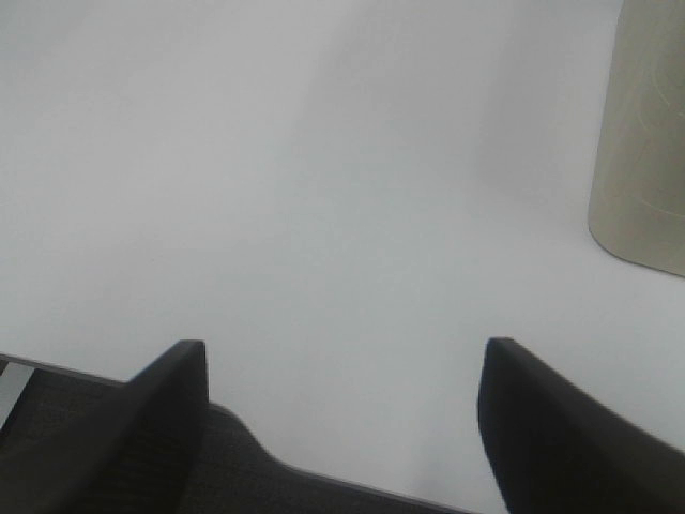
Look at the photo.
[request] What left-right and up-down translation of the end effector aligns it with the beige rounded container at (x=648, y=140), leaving depth alone?
Options: left 169 mm, up 17 mm | right 169 mm, up 17 mm
[reply] right 169 mm, up 17 mm
[request] What is the remaining forward travel for the fingers to reach the beige rounded container at (x=648, y=140)?
Options: 187 mm | 388 mm
[reply] 187 mm
